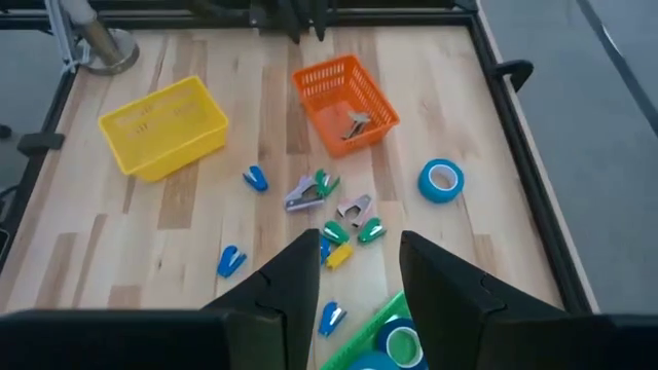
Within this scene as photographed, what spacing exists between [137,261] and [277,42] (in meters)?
0.443

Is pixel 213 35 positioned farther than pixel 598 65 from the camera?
No

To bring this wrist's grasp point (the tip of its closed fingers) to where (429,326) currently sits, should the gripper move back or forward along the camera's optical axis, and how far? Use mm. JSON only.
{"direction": "back", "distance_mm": 28}

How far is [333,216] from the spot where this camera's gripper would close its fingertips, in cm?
36.6

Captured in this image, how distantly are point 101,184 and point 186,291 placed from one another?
21.3cm

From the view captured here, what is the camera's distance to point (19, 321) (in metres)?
0.035

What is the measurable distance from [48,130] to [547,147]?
6.042ft

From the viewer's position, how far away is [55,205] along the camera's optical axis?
0.468 metres

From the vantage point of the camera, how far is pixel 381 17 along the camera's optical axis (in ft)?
2.115

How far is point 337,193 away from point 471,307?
0.429 meters

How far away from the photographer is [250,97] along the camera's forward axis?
1.856 ft

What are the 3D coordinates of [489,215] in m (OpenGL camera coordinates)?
(0.233, -0.042, -0.483)

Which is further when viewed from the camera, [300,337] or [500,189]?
[500,189]

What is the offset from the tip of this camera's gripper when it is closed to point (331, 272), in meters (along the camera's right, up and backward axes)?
(-0.007, -0.095, -0.330)

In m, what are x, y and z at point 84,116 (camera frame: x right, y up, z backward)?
(-0.396, 0.113, -0.537)

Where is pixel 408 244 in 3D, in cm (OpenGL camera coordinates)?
(2.2, -1.6, -9.4)

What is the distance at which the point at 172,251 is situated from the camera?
44.4cm

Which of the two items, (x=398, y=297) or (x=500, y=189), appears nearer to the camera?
(x=398, y=297)

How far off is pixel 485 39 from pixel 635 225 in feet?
4.510

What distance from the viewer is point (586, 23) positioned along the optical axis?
202.3 cm

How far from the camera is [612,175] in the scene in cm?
153.8

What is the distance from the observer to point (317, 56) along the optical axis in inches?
24.14

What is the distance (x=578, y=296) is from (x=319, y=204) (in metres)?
0.358

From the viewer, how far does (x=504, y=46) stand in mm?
1906

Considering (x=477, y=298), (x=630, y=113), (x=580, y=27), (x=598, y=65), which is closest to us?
(x=477, y=298)

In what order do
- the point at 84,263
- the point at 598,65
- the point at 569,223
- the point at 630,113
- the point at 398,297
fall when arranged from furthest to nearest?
the point at 598,65, the point at 630,113, the point at 569,223, the point at 84,263, the point at 398,297

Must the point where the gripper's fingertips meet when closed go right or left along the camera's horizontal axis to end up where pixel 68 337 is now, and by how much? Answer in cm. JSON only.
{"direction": "left", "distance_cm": 3.8}
